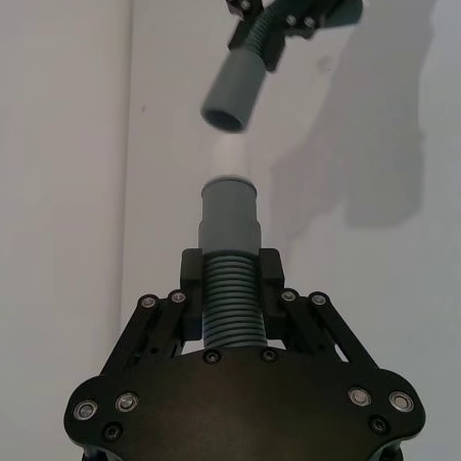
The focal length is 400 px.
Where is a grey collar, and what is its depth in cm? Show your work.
Position in the image: (229, 216)
Edges: (202, 215), (256, 214)
Apparent size = sqrt((256 - 202)^2 + (215 - 214)^2) = 54 px
True size ≈ 2.3 cm
Depth = focal length * true size / apparent size = 400 * 2.3 / 54 = 17.0 cm
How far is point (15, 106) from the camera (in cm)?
46.8
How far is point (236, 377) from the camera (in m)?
0.103
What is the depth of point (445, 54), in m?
0.316
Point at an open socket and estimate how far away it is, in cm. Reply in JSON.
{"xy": [231, 92], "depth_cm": 20.1}
